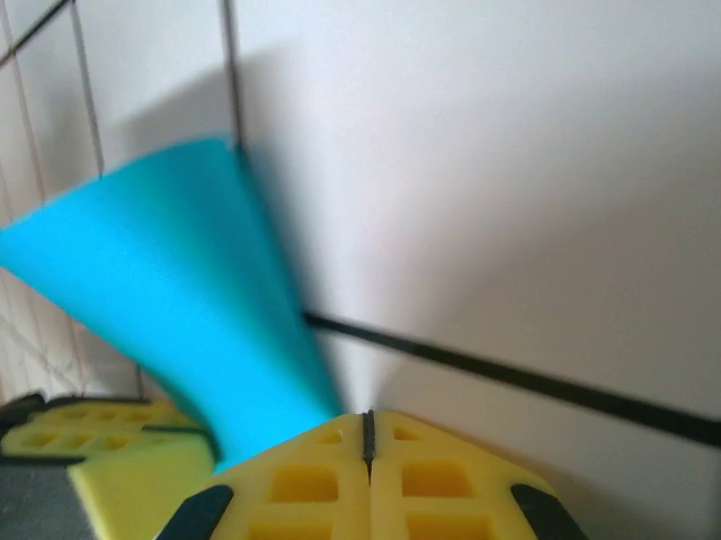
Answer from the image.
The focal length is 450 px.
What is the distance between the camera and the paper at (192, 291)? Around 9.6 cm.
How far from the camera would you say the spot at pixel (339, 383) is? It's about 10.2 cm away.
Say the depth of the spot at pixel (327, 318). 10.0 cm or so.
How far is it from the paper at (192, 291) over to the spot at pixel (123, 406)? Looks like 10.2 cm.
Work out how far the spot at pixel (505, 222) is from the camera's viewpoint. Roughly 6.7 cm.
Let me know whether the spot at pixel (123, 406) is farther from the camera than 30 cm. No
